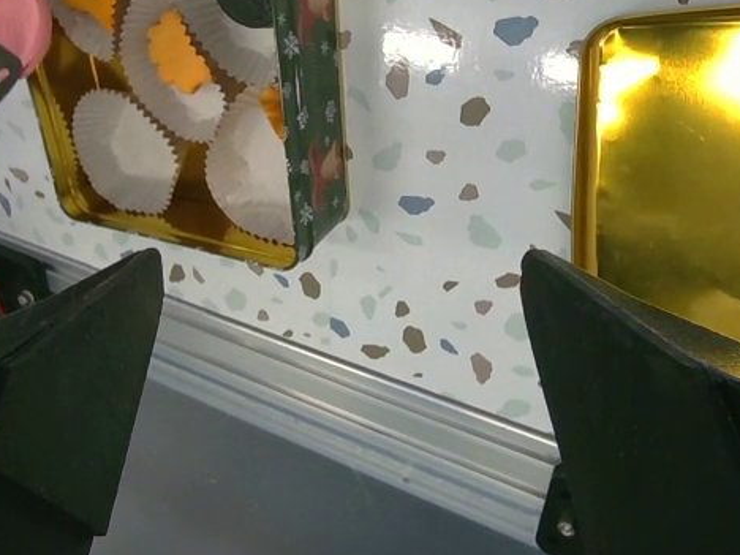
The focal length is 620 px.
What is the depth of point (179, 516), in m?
0.572
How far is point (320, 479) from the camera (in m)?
0.452
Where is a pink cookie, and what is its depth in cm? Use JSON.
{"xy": [13, 22], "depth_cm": 28.8}
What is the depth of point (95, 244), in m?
0.466
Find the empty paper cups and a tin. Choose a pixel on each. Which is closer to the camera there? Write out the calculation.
Empty paper cups: at (122, 151), depth ≈ 37.4 cm
Tin: at (310, 70), depth ≈ 28.1 cm
Depths: 28.1 < 37.4
Closer to the camera: tin
